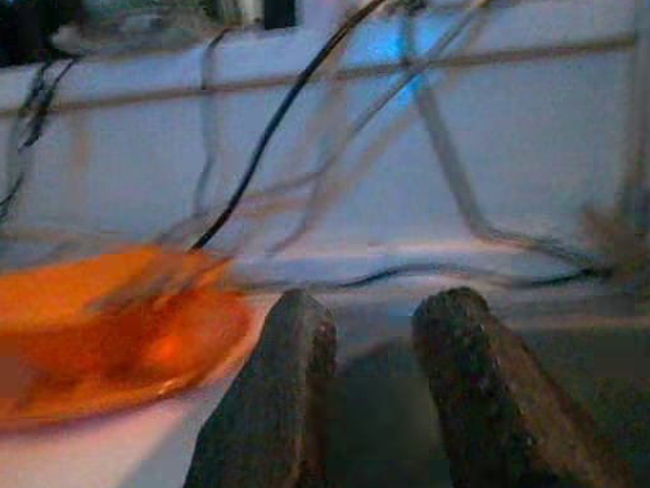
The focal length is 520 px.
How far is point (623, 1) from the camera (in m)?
0.382
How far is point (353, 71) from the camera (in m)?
0.437
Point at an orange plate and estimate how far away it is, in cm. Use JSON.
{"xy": [188, 338], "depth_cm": 38.0}
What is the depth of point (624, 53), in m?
0.402
